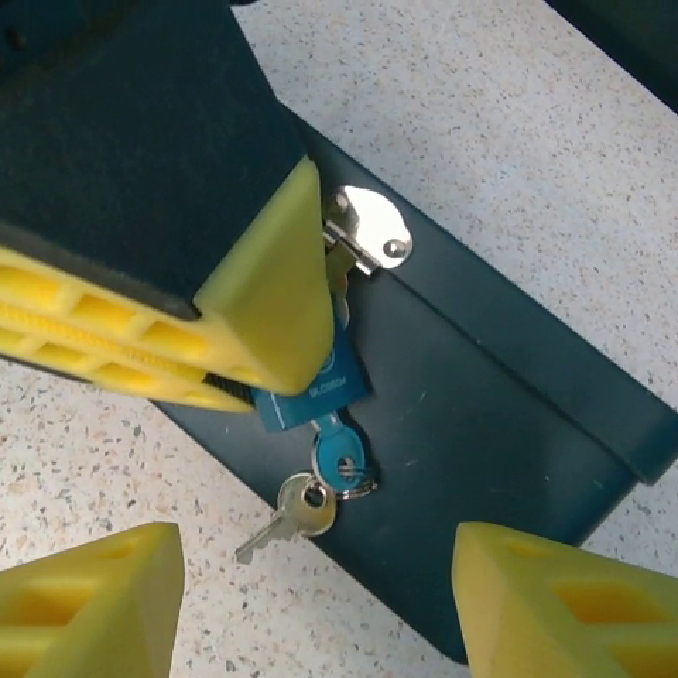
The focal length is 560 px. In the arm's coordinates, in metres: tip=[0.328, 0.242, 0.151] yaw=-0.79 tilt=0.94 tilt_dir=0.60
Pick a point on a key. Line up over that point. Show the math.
Key: at (297, 510)
Going straight down, the gripper lands at: (230, 588)
Gap right in the image ≈ 0.002 m
Gap up in the image ≈ 0.011 m
Image right, in the arm's axes = (cos(yaw), sin(yaw)) = (cos(-0.79), sin(-0.79)) = (0.704, -0.710)
Image up, in the arm's axes = (-sin(yaw), cos(yaw)) = (0.710, 0.704)
Move = gap right × image right + gap up × image up = 0.002 × (0.704, -0.710) + 0.011 × (0.710, 0.704) = (0.009, 0.006) m
New position = tip + move = (0.328, 0.242) + (0.009, 0.006) = (0.337, 0.248) m
Length of the move = √(0.009² + 0.006²) = 0.011 m
Lined up before the move (within 0.02 m)? 0.011 < 0.02, so yes
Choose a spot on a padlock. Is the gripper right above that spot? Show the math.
Padlock: at (322, 386)
Going straight down, the gripper lands at: (230, 588)
Gap right in the image ≈ 0.002 m
Gap up in the image ≈ 0.032 m
Image right, in the arm's axes = (cos(yaw), sin(yaw)) = (cos(-0.79), sin(-0.79)) = (0.704, -0.710)
Image up, in the arm's axes = (-sin(yaw), cos(yaw)) = (0.710, 0.704)
Move = gap right × image right + gap up × image up = 0.002 × (0.704, -0.710) + 0.032 × (0.710, 0.704) = (0.024, 0.021) m
New position = tip + move = (0.328, 0.242) + (0.024, 0.021) = (0.352, 0.263) m
Length of the move = √(0.024² + 0.021²) = 0.032 m
Lined up (within 0.02 m)? 0.032 ≥ 0.02, so no
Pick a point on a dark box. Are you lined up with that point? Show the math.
Dark box: at (492, 382)
Going straight down, the gripper lands at: (230, 588)
Gap right in the image ≈ 0.041 m
Gap up in the image ≈ 0.037 m
Image right, in the arm's axes = (cos(yaw), sin(yaw)) = (cos(-0.79), sin(-0.79)) = (0.704, -0.710)
Image up, in the arm's axes = (-sin(yaw), cos(yaw)) = (0.710, 0.704)
Move = gap right × image right + gap up × image up = 0.041 × (0.704, -0.710) + 0.037 × (0.710, 0.704) = (0.055, -0.003) m
New position = tip + move = (0.328, 0.242) + (0.055, -0.003) = (0.383, 0.239) m
Length of the move = √(0.055² + (-0.003)²) = 0.055 m
Lined up (within 0.02 m)? 0.055 ≥ 0.02, so no
